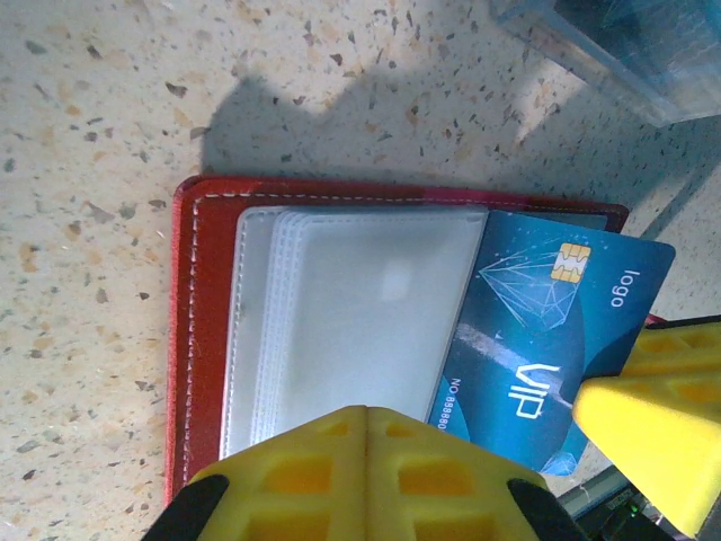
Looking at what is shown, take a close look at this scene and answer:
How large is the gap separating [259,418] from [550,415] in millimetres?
88

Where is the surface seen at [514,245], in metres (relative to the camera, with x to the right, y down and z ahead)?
(0.041, -0.007, 0.115)

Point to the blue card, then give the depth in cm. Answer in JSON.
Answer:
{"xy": [552, 327], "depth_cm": 12.3}

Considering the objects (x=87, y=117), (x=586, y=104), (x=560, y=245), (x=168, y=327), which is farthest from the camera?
(x=586, y=104)

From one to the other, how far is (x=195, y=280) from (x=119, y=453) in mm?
46

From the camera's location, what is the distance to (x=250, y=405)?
97 mm

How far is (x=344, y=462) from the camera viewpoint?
67 mm

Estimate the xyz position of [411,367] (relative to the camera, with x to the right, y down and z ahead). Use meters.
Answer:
(0.014, 0.027, 0.120)

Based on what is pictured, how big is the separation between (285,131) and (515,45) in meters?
0.066

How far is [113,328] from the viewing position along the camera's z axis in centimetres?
8.2

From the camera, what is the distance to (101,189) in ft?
0.236

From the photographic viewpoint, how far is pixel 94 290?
78 millimetres

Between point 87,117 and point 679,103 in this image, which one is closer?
point 87,117

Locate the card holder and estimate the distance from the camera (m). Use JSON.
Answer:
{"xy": [203, 338], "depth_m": 0.085}

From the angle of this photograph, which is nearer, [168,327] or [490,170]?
[168,327]

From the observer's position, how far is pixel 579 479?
313mm

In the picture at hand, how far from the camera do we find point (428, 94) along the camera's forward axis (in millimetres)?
100

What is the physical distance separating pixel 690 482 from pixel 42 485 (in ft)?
0.488

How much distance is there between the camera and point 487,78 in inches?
4.26

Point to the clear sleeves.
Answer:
[349,316]
